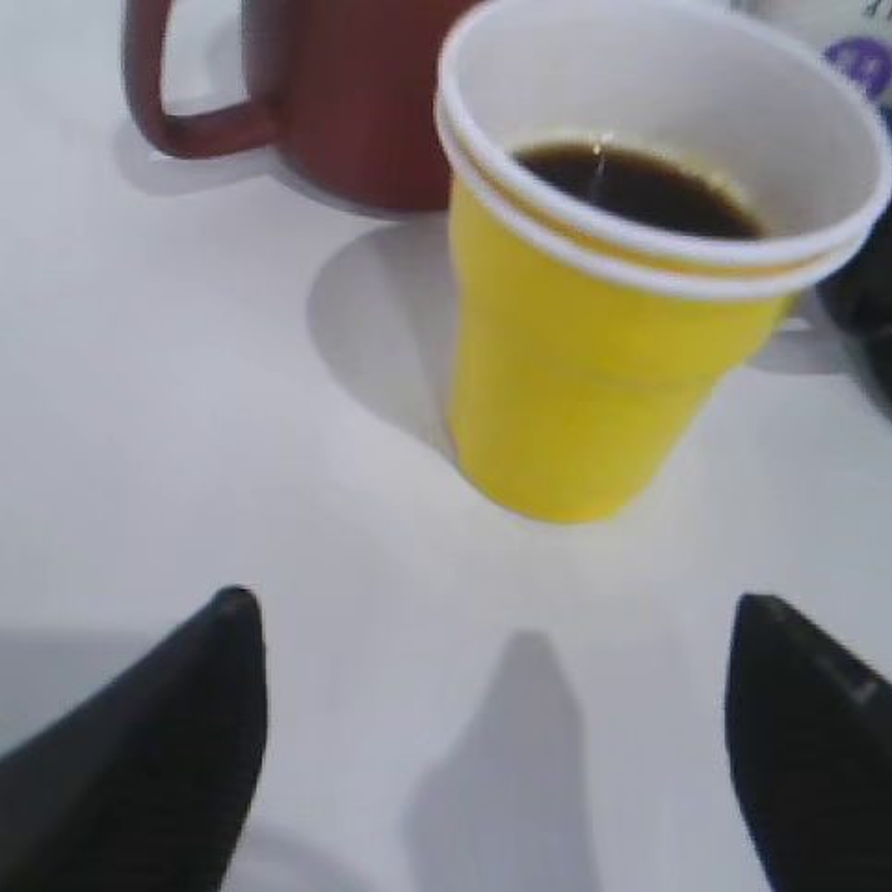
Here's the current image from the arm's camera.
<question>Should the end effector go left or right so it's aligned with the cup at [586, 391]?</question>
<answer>Right</answer>
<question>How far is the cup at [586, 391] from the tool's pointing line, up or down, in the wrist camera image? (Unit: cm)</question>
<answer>Up: 2.5 cm</answer>
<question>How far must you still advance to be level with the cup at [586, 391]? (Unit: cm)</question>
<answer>~4.6 cm</answer>
